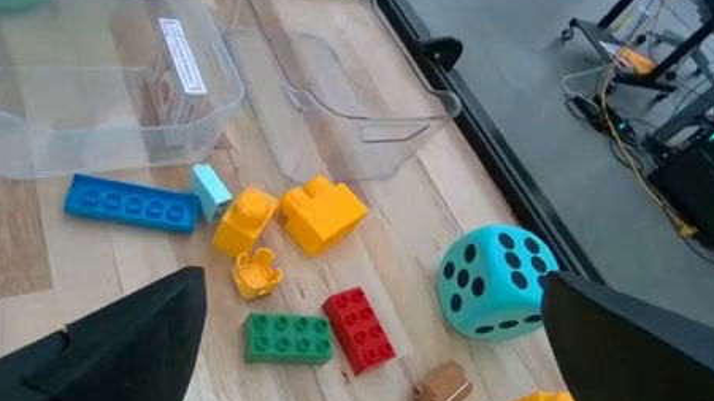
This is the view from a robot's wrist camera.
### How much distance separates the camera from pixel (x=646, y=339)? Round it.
8 cm

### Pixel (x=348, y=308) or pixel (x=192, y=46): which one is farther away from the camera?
Pixel (x=192, y=46)

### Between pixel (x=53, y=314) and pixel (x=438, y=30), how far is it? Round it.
294 cm

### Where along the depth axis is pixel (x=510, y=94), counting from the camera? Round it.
291 cm

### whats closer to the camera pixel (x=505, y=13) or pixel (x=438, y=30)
Pixel (x=438, y=30)

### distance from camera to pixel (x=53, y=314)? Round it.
34 cm

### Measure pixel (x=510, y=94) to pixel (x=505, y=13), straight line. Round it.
96 cm

